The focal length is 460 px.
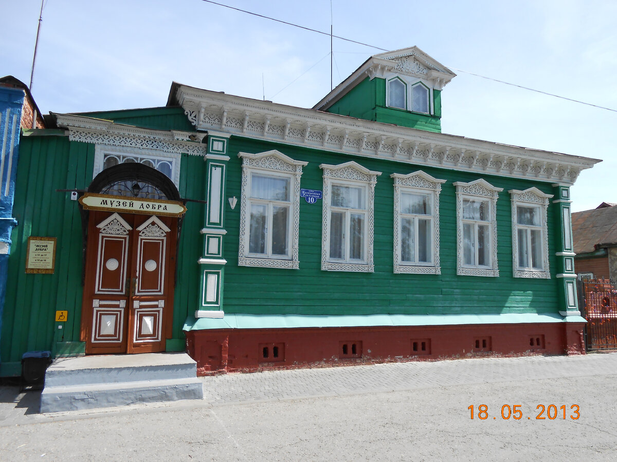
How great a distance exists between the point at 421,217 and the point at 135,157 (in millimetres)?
6214

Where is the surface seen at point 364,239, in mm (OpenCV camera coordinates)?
(1217, 183, 9992)

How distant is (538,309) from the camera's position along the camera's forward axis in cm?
1158

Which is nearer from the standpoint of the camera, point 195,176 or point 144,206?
point 144,206

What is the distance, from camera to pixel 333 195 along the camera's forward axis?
32.3 feet

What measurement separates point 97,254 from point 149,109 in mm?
2760

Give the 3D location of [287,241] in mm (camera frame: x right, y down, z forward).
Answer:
(-419, 202, 9297)

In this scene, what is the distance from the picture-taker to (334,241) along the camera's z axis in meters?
9.76

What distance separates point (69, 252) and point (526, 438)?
23.5 ft

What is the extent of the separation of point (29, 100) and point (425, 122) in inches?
348

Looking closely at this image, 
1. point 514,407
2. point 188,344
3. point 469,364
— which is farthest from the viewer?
point 469,364

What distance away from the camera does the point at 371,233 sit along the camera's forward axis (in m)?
9.96

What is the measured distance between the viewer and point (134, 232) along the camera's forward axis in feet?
26.7

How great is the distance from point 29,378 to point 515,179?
36.9ft

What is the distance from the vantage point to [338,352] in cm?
922

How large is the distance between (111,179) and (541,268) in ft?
33.9

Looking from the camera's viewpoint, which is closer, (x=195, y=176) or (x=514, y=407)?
(x=514, y=407)

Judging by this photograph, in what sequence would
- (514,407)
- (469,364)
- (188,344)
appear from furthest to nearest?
(469,364), (188,344), (514,407)

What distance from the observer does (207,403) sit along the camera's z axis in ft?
21.4

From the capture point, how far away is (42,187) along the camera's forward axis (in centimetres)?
761

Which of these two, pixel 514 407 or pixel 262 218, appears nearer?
pixel 514 407

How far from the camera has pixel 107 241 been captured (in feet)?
26.1

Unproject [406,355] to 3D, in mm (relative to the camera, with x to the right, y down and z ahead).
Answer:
(2100, 2670, 9859)
